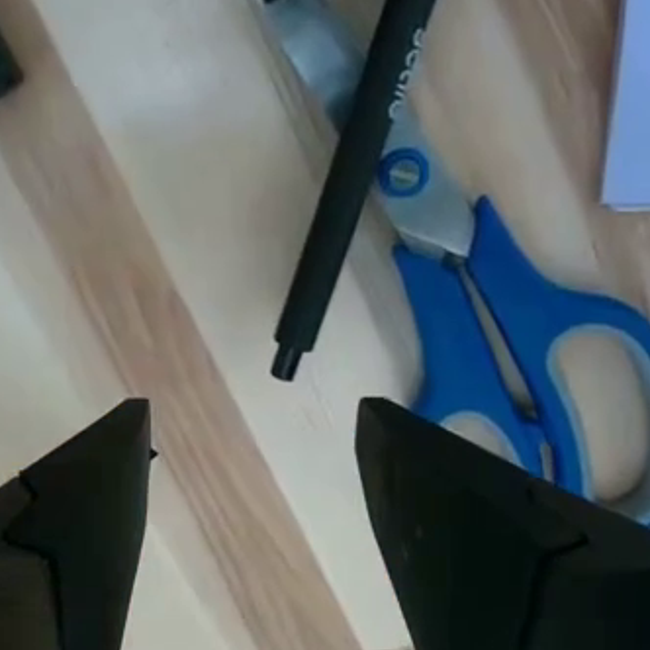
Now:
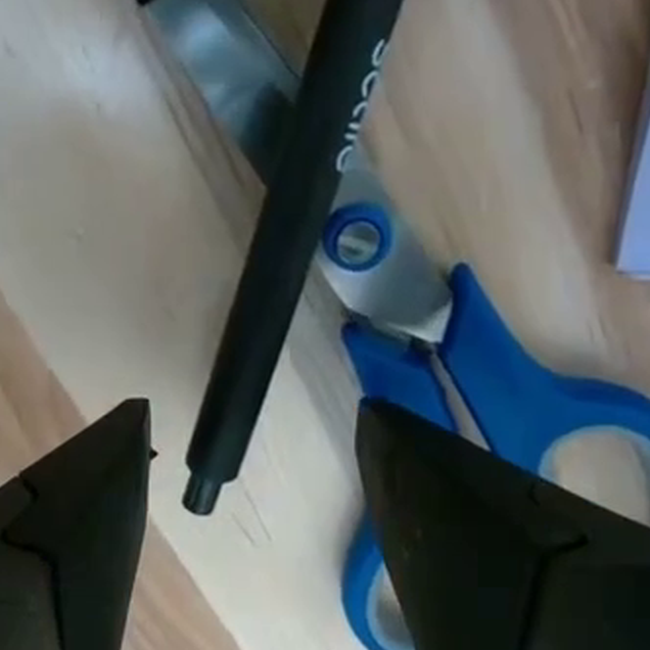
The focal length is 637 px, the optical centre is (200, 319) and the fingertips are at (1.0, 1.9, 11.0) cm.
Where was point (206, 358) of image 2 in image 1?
[290, 271]
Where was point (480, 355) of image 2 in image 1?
[498, 267]
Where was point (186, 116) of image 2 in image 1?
[284, 87]
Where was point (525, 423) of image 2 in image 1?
[536, 325]
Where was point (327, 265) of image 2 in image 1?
[381, 193]
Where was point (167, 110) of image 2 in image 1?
[271, 83]
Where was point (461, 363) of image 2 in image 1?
[482, 272]
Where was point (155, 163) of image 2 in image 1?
[261, 122]
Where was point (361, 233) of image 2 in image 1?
[406, 168]
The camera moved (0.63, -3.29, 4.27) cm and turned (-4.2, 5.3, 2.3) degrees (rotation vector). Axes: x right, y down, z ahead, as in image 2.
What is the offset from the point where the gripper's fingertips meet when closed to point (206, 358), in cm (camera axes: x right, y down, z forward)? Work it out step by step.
Same point in image 1: (290, 271)
Lens distortion: small
Without the rotation = (290, 271) rotated by (4.2, -5.3, -2.3) degrees = (228, 222)
Shift in y = 222 - 358 = -136 px
Pixels from centre = 222 - 319 = -97 px
Depth = (focal length · move down - pixels from centre · move ahead) / shift = (637 · (-3.29) - (-97) · 4.27) / (-136) = (-2095.73 - (-414.19)) / (-136) = -1681.54 / (-136) = 12.4 cm
Right of the camera = (x - centre x) · depth / focal length = (206 - 200) · 12.4 / 637 = 0.1 cm
Down from the camera = (y - centre y) · depth / focal length = (358 - 319) · 12.4 / 637 = 0.8 cm
From the fingertips = (right, down, depth) - fingertips = (0.1, 0.8, 12.4) - (1.0, 1.9, 11.0) = (-0.9, -1.1, 1.4) cm
Between the fingers? no
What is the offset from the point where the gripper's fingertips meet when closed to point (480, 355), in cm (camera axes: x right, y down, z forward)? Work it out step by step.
Same point in image 1: (498, 267)
Lens distortion: small
Without the rotation = (498, 267) rotated by (4.2, -5.3, -2.3) degrees = (428, 212)
Shift in y = 212 - 355 = -143 px
Pixels from centre = 212 - 319 = -107 px
Depth = (focal length · move down - pixels from centre · move ahead) / shift = (637 · (-3.29) - (-107) · 4.27) / (-143) = (-2095.73 - (-456.89)) / (-143) = -1638.84 / (-143) = 11.5 cm
Right of the camera = (x - centre x) · depth / focal length = (480 - 200) · 11.5 / 637 = 5.1 cm
Down from the camera = (y - centre y) · depth / focal length = (355 - 319) · 11.5 / 637 = 0.6 cm
From the fingertips = (right, down, depth) - fingertips = (5.1, 0.6, 11.5) - (1.0, 1.9, 11.0) = (4.1, -1.3, 0.5) cm
Between the fingers? maybe
